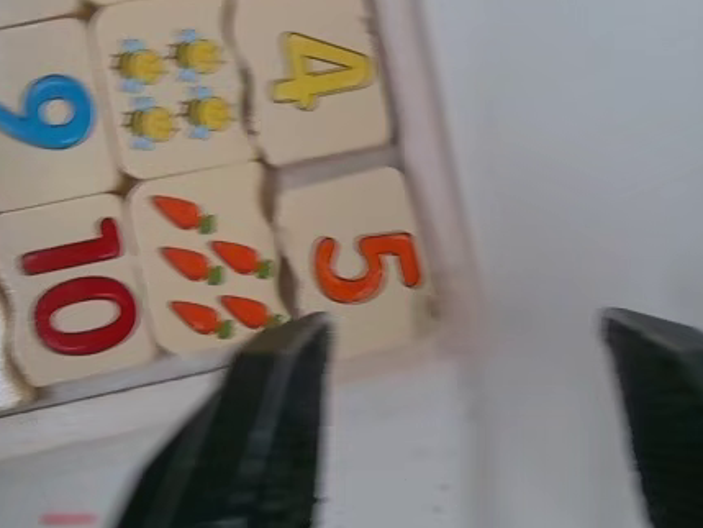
Would a 60 mm slot accommodate the pale square wooden tile @ (348, 228) widthwise?
=> Yep.
Checking: how far is the rectangular light-wood puzzle board from my camera right now? A rough figure will do.
=> About 126 mm.
What is the depth value of the pale square wooden tile @ (348, 228)? A rough figure will do.
=> About 130 mm.
